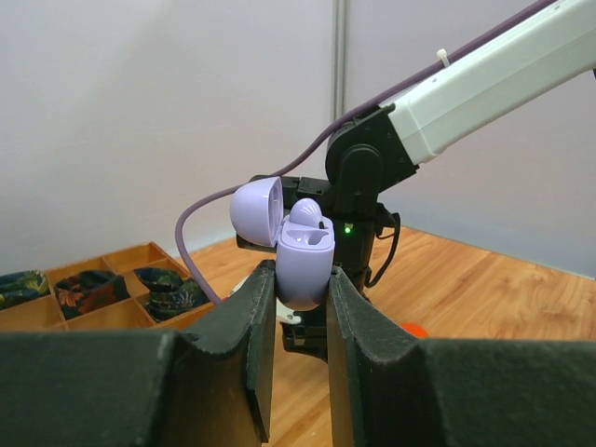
The z-distance from the camera to point (x=344, y=361) is 8.1 cm.
The camera is separated from point (x=386, y=41) by 85.0 cm.
Seen from the camera, of point (x=443, y=266) and point (x=249, y=210) the further one is point (x=443, y=266).
The picture puts point (x=270, y=183) at a depth of 13.0 cm.
Along the camera's viewing axis, point (x=175, y=117) is 67.7 cm out.
The camera sees point (x=366, y=160) at a depth of 27.7 cm.
